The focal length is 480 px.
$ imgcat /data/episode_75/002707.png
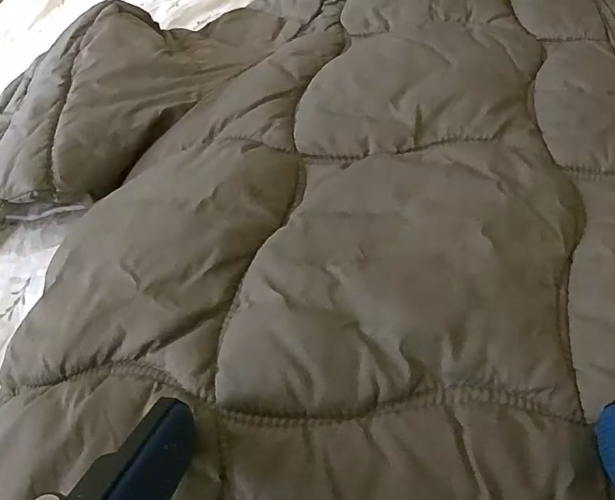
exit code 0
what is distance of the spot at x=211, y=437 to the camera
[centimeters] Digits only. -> 12.3
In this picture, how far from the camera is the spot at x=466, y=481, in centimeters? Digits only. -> 9.8
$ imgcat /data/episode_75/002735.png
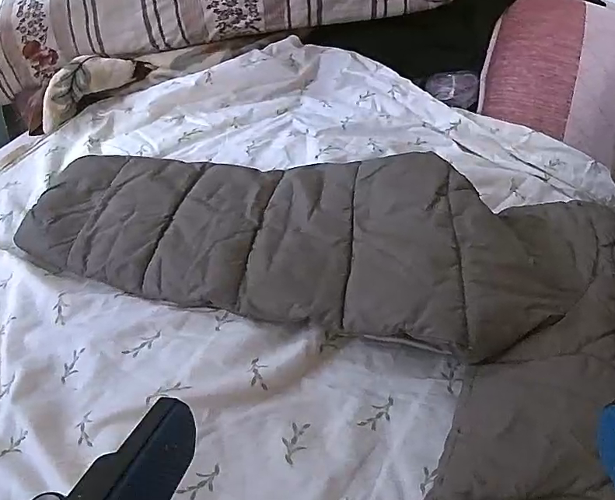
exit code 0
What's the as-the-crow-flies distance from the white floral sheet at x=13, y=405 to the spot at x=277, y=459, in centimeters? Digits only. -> 17.1
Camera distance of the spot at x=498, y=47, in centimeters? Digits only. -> 52.4
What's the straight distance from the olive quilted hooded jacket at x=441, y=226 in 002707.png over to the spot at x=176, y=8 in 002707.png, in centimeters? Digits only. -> 36.6
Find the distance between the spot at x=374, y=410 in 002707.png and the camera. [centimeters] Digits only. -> 11.5
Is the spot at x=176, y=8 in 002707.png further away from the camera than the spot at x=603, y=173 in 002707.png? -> yes
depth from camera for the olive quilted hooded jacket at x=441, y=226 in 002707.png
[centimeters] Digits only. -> 13.9
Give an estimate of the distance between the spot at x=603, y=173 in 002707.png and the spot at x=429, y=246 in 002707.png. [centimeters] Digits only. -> 6.9
